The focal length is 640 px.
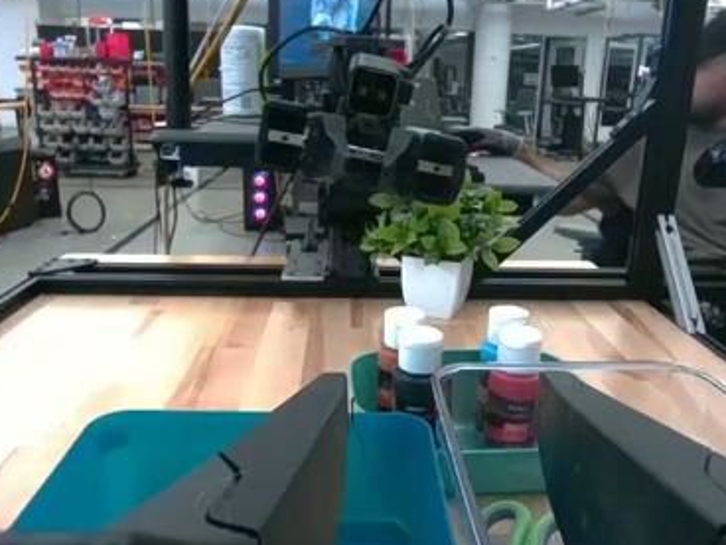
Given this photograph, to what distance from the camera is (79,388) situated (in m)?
0.534

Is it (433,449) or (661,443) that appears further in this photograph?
(433,449)

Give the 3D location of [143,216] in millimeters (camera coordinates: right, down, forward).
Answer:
(-1669, -426, 4930)

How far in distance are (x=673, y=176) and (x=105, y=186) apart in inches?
217.45

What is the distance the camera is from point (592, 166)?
2.410ft

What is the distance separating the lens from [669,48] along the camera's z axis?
698 mm

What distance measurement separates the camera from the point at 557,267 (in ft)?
2.798

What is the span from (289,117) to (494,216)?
0.243m

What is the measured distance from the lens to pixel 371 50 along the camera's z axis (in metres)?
0.636

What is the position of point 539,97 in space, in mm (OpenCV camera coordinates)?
(1212, -1196, 4361)

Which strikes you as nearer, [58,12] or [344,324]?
[344,324]

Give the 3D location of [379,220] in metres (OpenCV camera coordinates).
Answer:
(0.019, -0.057, 0.708)

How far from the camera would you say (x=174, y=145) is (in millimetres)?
1248

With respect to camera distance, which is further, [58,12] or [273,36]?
[58,12]

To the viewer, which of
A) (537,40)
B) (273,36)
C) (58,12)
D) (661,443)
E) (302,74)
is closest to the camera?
(661,443)

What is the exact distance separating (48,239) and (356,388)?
4.536m

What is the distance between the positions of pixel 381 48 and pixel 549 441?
598 mm

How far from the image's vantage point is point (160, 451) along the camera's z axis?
0.365 meters

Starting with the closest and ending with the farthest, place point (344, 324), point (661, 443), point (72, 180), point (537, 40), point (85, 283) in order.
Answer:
point (661, 443)
point (344, 324)
point (85, 283)
point (537, 40)
point (72, 180)

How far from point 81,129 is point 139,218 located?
99.1cm

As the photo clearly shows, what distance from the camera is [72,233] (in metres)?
4.618

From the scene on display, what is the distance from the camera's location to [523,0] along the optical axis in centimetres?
421.3

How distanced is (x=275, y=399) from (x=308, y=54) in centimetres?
75.3
